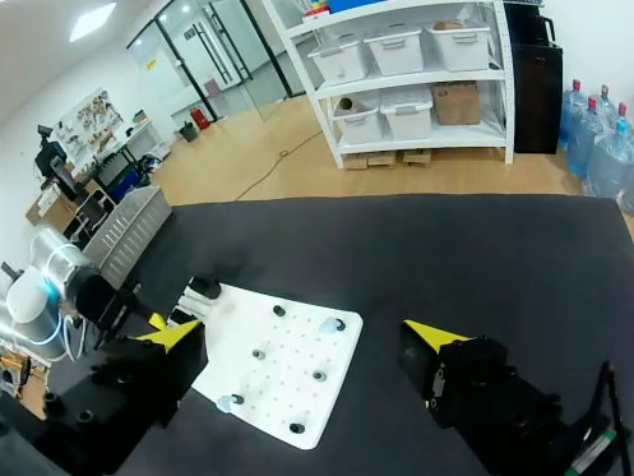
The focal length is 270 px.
(1) What's the z-distance of the spot at 214,328 from the camera (m)? Reply in plain English.
Solution: Close to 0.34 m.
(2) What's the z-distance of the spot at 179,181 from the camera (m)? Reply in plain English.
Solution: Close to 2.84 m.
(3) What's the z-distance of the spot at 388,262 from the camera (m)? Reply in plain English.
Solution: Close to 0.32 m.
(4) What's the z-distance of the spot at 124,172 from the camera (m)? Reply in plain English.
Solution: Close to 2.97 m.
(5) What's the z-distance of the spot at 507,216 from the camera (m)? Reply in plain English.
Solution: Close to 0.29 m.
(6) What's the z-distance of the spot at 180,93 from the camera (m)? Reply in plain English.
Solution: Close to 3.59 m.
